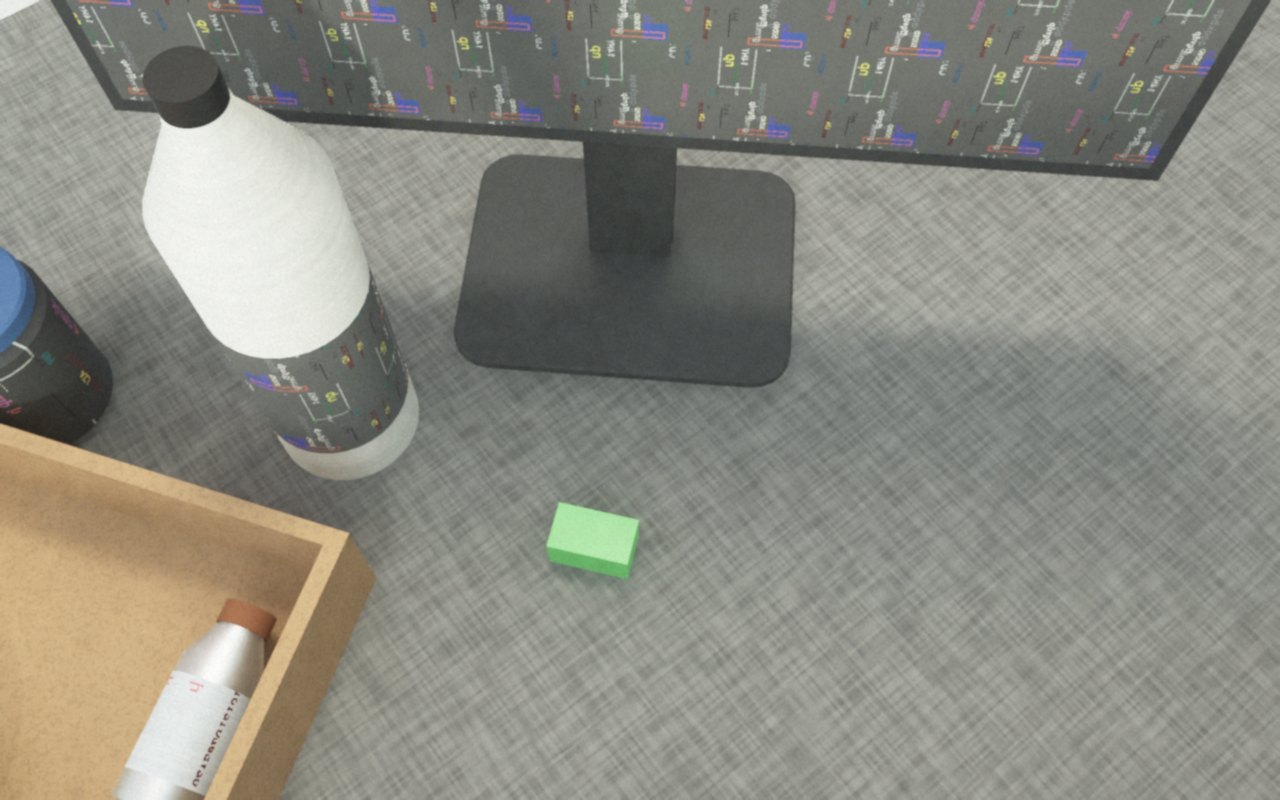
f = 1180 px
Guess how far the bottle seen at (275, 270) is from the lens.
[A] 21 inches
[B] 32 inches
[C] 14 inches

[A]

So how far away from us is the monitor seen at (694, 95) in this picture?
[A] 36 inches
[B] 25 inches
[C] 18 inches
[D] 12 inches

[B]

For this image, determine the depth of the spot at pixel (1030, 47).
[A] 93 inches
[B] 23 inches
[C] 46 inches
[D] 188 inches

[B]

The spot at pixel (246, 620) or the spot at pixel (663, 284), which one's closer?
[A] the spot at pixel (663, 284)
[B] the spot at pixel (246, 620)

[B]

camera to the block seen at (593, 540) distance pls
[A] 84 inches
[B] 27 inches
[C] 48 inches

[B]

